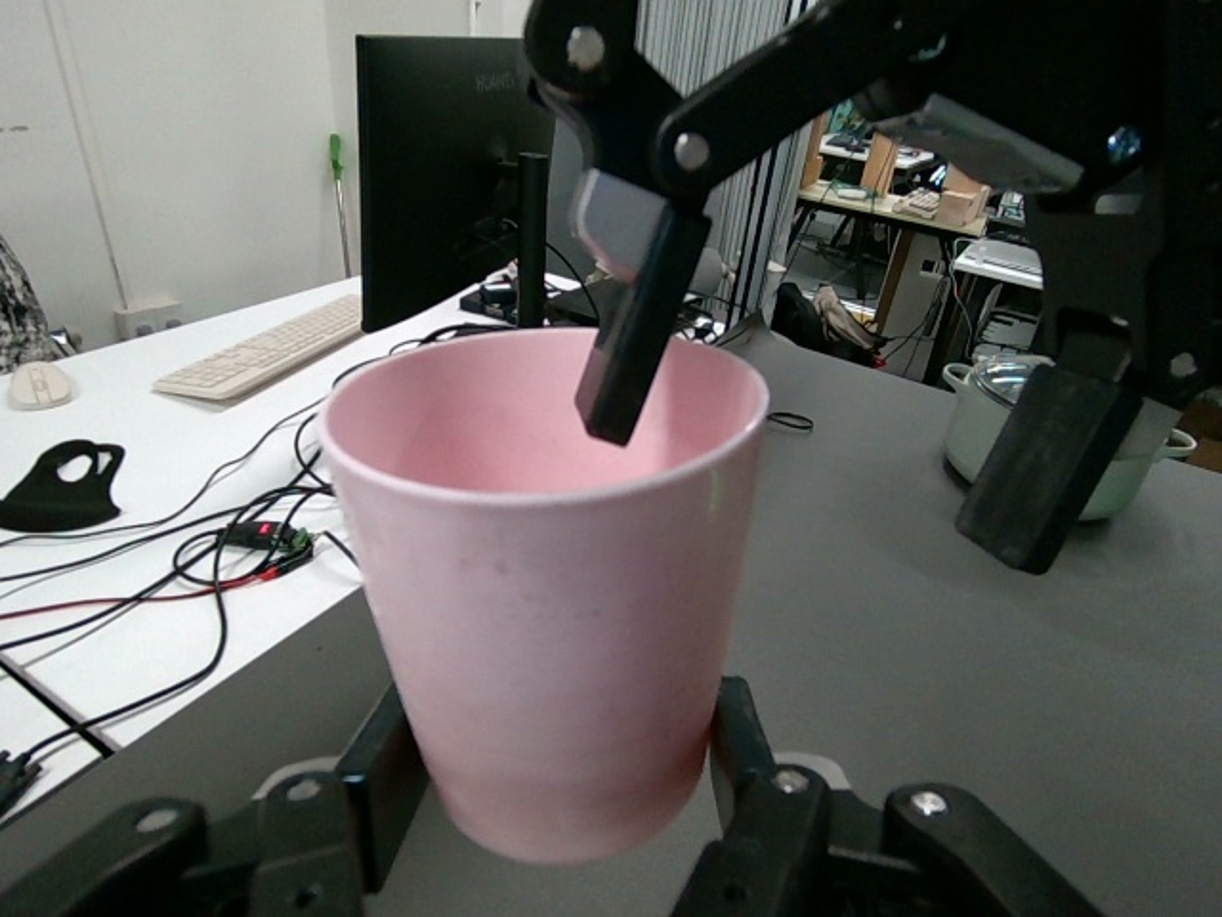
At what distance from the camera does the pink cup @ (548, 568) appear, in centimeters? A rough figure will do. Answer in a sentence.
The estimated depth of the pink cup @ (548, 568) from the camera is 9 cm.
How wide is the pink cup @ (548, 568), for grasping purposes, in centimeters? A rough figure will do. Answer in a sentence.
To fit around the pink cup @ (548, 568), the fingers should spread 6 cm.
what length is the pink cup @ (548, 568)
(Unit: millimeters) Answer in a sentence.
In real life, the pink cup @ (548, 568) is about 94 mm long.
